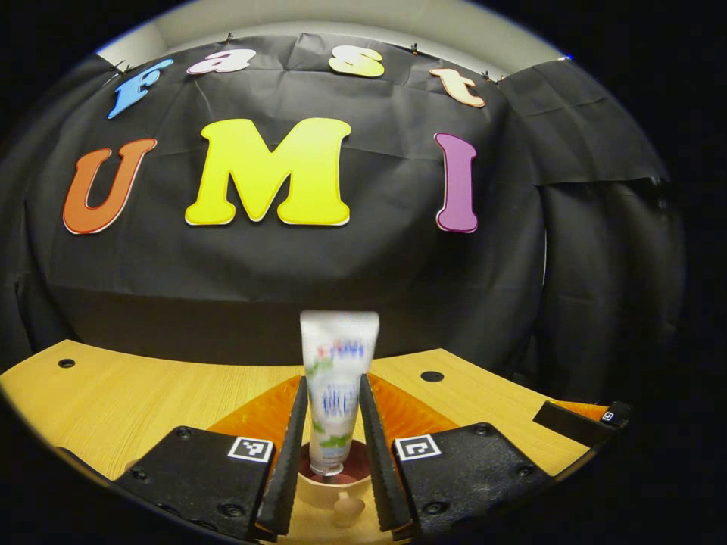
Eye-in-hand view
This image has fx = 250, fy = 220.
Question: Locate the toothpaste and estimate the distance from the camera (mm).
Answer: (x=336, y=378), 117 mm

Question: distance from camera to the point at (x=282, y=231)?
Answer: 445 mm

Question: Are the camera and the point at (x=401, y=151) less than 200 mm apart? (Y/N)
Answer: N

